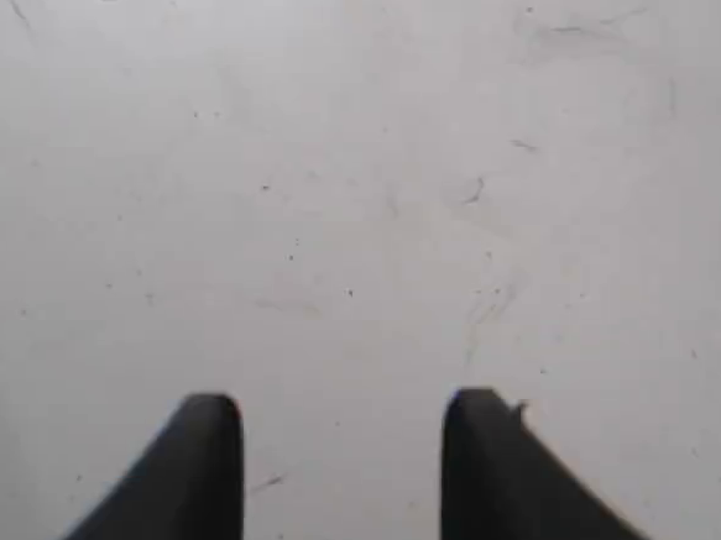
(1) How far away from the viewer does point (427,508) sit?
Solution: 9.4 in
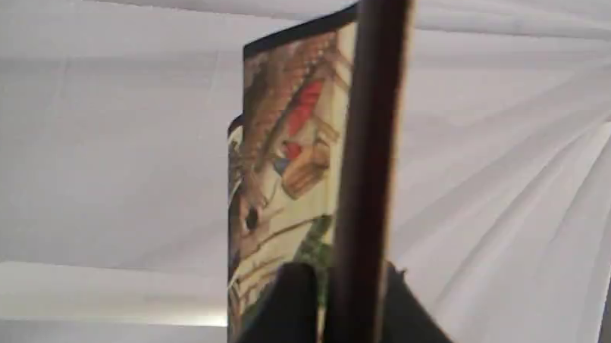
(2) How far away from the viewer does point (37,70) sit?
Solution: 45.7 in
